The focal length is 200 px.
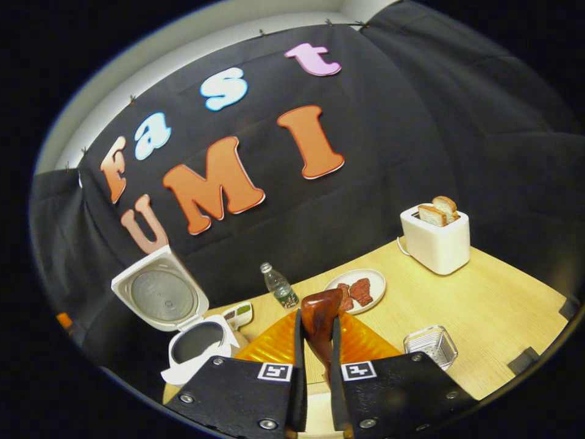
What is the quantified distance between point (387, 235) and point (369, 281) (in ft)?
0.935

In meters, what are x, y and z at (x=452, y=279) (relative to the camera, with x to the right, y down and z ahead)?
(0.404, 0.175, 0.354)

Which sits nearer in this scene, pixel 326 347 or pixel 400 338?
pixel 326 347

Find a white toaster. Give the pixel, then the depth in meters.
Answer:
[436, 241], 0.368 meters

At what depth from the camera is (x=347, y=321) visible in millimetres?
103

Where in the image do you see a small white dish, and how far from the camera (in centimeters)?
(240, 314), 66.1 centimeters

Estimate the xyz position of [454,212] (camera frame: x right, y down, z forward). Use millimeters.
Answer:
(388, -23, 352)

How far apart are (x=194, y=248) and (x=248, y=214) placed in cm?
30.2

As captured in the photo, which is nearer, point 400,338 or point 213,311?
point 400,338

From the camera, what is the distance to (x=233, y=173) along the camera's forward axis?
0.665m

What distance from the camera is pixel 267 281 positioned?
518 millimetres

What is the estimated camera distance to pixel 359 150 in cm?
64.5

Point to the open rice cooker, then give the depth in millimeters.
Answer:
(197, 347), 390 millimeters

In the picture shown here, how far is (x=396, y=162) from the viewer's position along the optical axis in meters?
0.650

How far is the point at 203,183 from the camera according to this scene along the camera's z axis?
2.203 ft

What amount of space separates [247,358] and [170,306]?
19.45 inches

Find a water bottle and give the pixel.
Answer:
(281,286)

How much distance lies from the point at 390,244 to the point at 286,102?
29.08 inches

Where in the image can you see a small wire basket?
(431, 344)

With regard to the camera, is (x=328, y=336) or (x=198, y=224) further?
(x=198, y=224)

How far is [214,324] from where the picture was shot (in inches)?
16.29

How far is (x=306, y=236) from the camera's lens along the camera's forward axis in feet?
2.411

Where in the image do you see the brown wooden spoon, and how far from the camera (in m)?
(320, 308), 0.104 m
